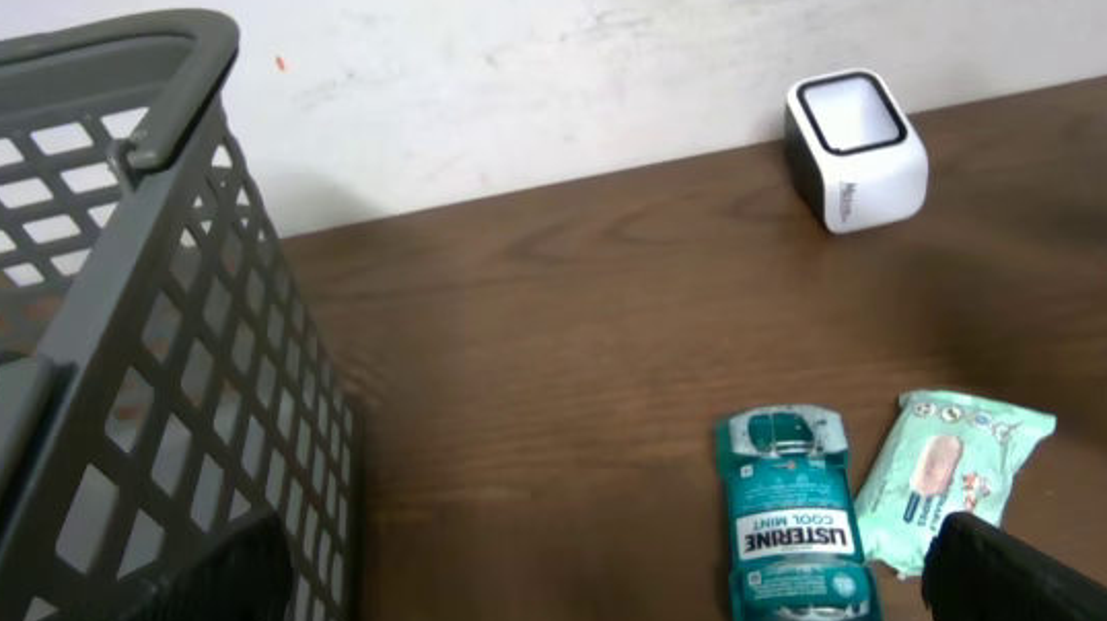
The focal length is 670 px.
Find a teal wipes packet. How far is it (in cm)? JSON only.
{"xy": [963, 436], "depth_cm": 37.2}
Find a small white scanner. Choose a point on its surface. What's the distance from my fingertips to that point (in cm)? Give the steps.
Where the fingertips would meet: at (595, 550), depth ≈ 9.5 cm
Small white scanner: at (854, 151), depth ≈ 52.9 cm
Forward = object depth − fingertip depth = 52.9 − 9.5 = 43.4 cm
Right of the fingertips ≈ 20.2 cm
Down from the fingertips ≈ -16.3 cm
Straight-line distance = √(forward² + right² + down²) = √(43.4² + 20.2² + (-16.3)²) = 50.6 cm
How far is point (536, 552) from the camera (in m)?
0.395
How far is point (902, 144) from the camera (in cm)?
52.4
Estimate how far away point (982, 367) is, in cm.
44.3
